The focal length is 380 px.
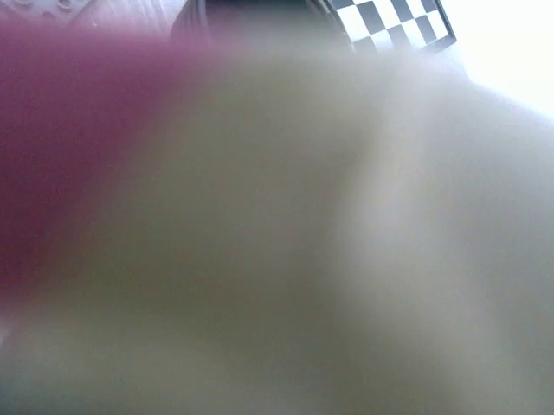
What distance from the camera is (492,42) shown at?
55.5cm

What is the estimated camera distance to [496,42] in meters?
0.550

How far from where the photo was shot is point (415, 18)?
0.465m

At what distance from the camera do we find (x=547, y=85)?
0.513 metres

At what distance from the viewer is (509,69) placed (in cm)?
54.3

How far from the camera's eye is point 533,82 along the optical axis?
0.525 meters

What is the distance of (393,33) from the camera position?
430 millimetres

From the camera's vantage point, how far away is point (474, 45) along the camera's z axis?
572mm
